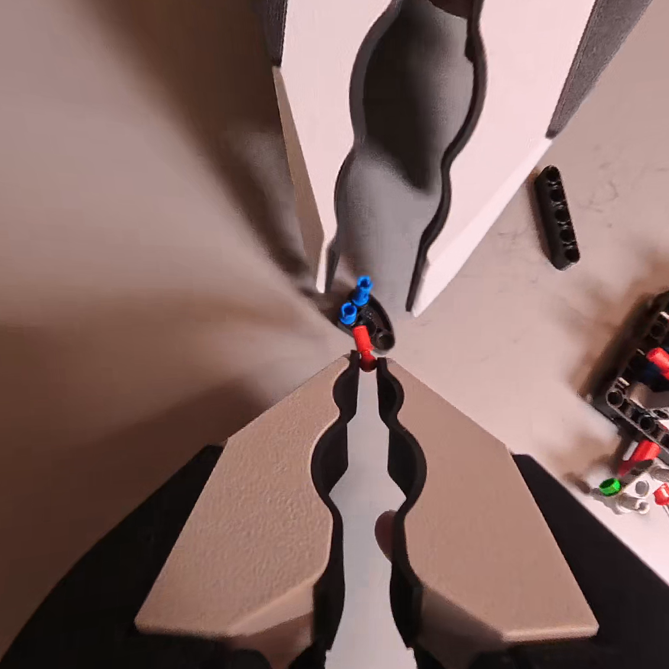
Depth ordering question: the spot at (663, 2) in front of the spot at (306, 74) relative to the camera? Return a boolean.
False
Depth ordering question: the spot at (226, 529) in front of the spot at (65, 461) relative to the camera? Return a boolean.
True
Depth ordering question: the spot at (502, 192) in front of the spot at (583, 338) relative to the camera? Return a boolean.
True
What distance is the spot at (365, 194) from the camera at? Use a full sentence.
The camera is separated from the spot at (365, 194) by 191 mm.
Using depth, how far is the spot at (663, 2) from the spot at (502, 192)? Reply in plain English.
Straight-line distance, the spot at (663, 2) to the spot at (502, 192): 161 mm.
I'd like to know the distance between the spot at (65, 461) and the spot at (306, 74). Use a full sentence.
The Euclidean distance from the spot at (65, 461) to the spot at (306, 74) measures 140 mm.
